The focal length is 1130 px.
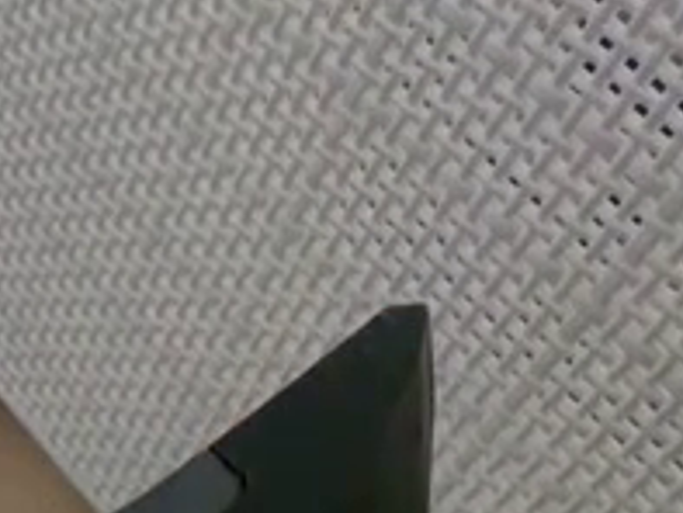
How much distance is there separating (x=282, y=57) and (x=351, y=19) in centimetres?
1.4

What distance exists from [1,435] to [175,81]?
101 mm

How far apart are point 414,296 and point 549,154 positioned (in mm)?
33

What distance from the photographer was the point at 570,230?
0.14 metres

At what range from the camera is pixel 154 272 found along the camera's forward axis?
0.632 ft

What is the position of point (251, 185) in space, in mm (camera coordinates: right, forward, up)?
(-13, 170, 11)

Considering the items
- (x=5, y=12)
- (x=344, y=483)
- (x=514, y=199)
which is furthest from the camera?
(x=5, y=12)

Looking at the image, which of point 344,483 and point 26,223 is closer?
point 344,483

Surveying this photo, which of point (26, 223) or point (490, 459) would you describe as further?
point (26, 223)

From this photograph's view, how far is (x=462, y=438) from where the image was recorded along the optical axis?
0.16 metres

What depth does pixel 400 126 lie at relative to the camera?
0.485 ft

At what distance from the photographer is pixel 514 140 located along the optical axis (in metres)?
0.14

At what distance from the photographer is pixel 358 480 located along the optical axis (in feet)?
0.24

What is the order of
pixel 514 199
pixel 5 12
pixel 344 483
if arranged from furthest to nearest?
1. pixel 5 12
2. pixel 514 199
3. pixel 344 483

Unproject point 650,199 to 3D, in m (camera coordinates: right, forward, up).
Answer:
(0.036, 0.128, 0.007)

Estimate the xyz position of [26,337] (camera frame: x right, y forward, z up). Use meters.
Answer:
(-0.059, 0.226, -0.015)

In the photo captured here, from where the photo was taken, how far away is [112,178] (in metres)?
0.19

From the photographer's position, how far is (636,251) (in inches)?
5.18

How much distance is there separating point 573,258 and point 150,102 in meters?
0.07

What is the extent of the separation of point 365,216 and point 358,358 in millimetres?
66

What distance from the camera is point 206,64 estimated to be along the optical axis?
167mm

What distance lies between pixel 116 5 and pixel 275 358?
0.06 m
